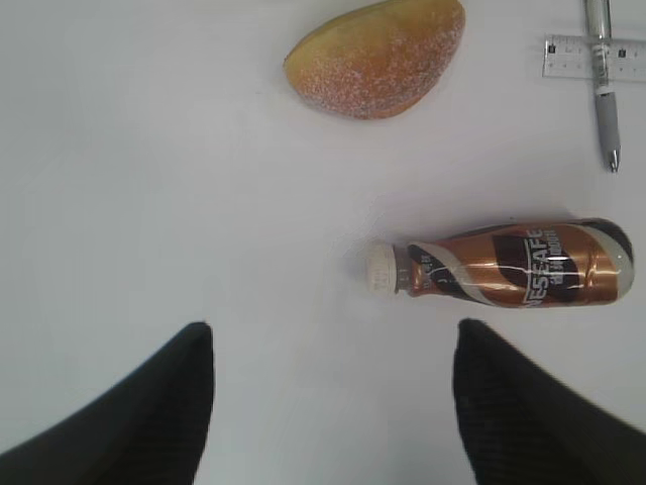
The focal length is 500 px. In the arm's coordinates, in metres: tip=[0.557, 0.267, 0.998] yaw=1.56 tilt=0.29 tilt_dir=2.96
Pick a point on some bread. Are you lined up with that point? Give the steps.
Bread: pixel (370, 61)
Going straight down, the gripper lands at: (312, 243)
Gap right in the picture: about 0.032 m
Gap up in the picture: about 0.112 m
Picture right, in the arm's axes = (cos(yaw), sin(yaw)) = (cos(1.56), sin(1.56)) = (0.011, 1.000)
Picture up, in the arm's axes = (-sin(yaw), cos(yaw)) = (-1.000, 0.011)
Move = gap right * picture right + gap up * picture up = 0.032 * (0.011, 1.000) + 0.112 * (-1.000, 0.011) = (-0.112, 0.033) m
Goal = tip + move = (0.557, 0.267) + (-0.112, 0.033) = (0.445, 0.300) m
Length of the move = sqrt((-0.112)^2 + 0.033^2) = 0.117 m
Lined up (within 0.02 m)? 0.117 >= 0.02, so no
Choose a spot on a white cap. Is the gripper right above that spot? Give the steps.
White cap: pixel (382, 263)
Going straight down, the gripper lands at: (312, 243)
Gap right in the picture: about 0.044 m
Gap up in the picture: about -0.008 m
Picture right, in the arm's axes = (cos(yaw), sin(yaw)) = (cos(1.56), sin(1.56)) = (0.011, 1.000)
Picture up, in the arm's axes = (-sin(yaw), cos(yaw)) = (-1.000, 0.011)
Move = gap right * picture right + gap up * picture up = 0.044 * (0.011, 1.000) + (-0.008) * (-1.000, 0.011) = (0.008, 0.044) m
Goal = tip + move = (0.557, 0.267) + (0.008, 0.044) = (0.565, 0.311) m
Length of the move = sqrt(0.008^2 + 0.044^2) = 0.045 m
Lined up (within 0.02 m)? 0.045 >= 0.02, so no
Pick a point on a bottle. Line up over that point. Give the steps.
Bottle: pixel (575, 263)
Going straight down, the gripper lands at: (312, 243)
Gap right in the picture: about 0.160 m
Gap up in the picture: about -0.005 m
Picture right, in the arm's axes = (cos(yaw), sin(yaw)) = (cos(1.56), sin(1.56)) = (0.011, 1.000)
Picture up, in the arm's axes = (-sin(yaw), cos(yaw)) = (-1.000, 0.011)
Move = gap right * picture right + gap up * picture up = 0.160 * (0.011, 1.000) + (-0.005) * (-1.000, 0.011) = (0.007, 0.160) m
Goal = tip + move = (0.557, 0.267) + (0.007, 0.160) = (0.564, 0.427) m
Length of the move = sqrt(0.007^2 + 0.160^2) = 0.160 m
Already lined up (within 0.02 m)? 0.160 >= 0.02, so no
